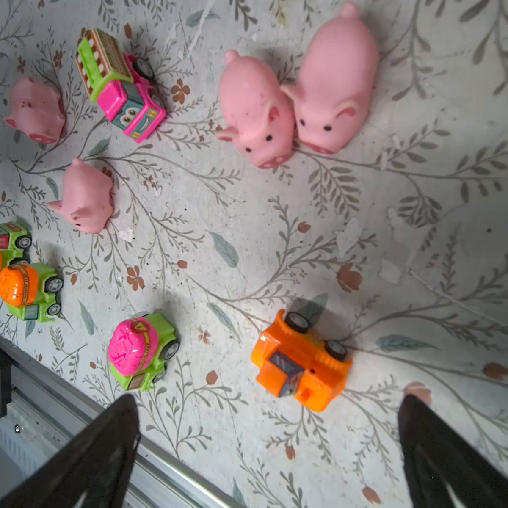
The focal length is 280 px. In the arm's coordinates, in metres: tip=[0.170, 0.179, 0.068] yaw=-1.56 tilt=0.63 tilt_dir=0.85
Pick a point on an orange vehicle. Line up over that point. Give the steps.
Orange vehicle: pixel (301, 360)
Going straight down, the gripper lands at: (300, 367)
Gap right in the picture: about -0.002 m
Gap up in the picture: about 0.001 m
Picture right, in the arm's axes = (cos(yaw), sin(yaw)) = (cos(-1.56), sin(-1.56)) = (0.011, -1.000)
Picture up, in the arm's axes = (-sin(yaw), cos(yaw)) = (1.000, 0.011)
Move = gap right * picture right + gap up * picture up = -0.002 * (0.011, -1.000) + 0.001 * (1.000, 0.011) = (0.001, 0.002) m
New position = tip + move = (0.170, 0.179) + (0.001, 0.002) = (0.171, 0.181) m
Length of the move = sqrt(0.001^2 + 0.002^2) = 0.002 m
Lined up already (within 0.02 m)? 0.002 < 0.02, so yes
